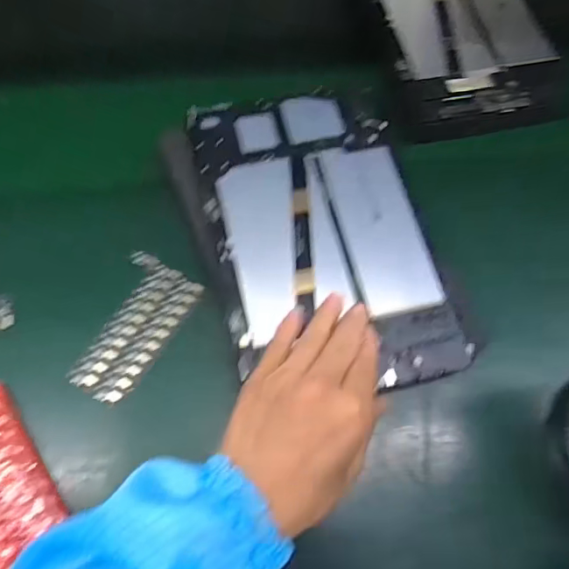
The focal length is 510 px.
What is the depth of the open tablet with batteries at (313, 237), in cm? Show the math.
Edge pixels: (283, 96), (384, 392)
Real span ≈ 21.9 cm
Span in pixels = √((384 − 283)² + (392 − 96)²) = 313 px
Depth = focal length × real span ÷ span in pixels = 510 × 21.9 ÷ 313 = 35.7 cm
